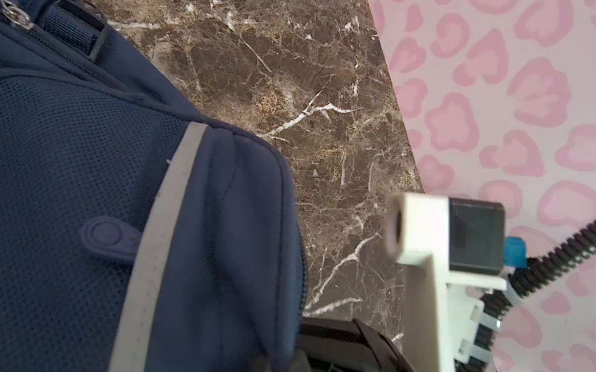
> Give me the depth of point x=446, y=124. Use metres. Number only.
0.562
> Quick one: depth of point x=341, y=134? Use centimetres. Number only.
42.7
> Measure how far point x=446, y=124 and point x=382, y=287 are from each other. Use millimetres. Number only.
287
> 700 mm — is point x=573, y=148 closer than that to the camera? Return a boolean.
true
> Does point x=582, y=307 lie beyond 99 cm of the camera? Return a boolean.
false
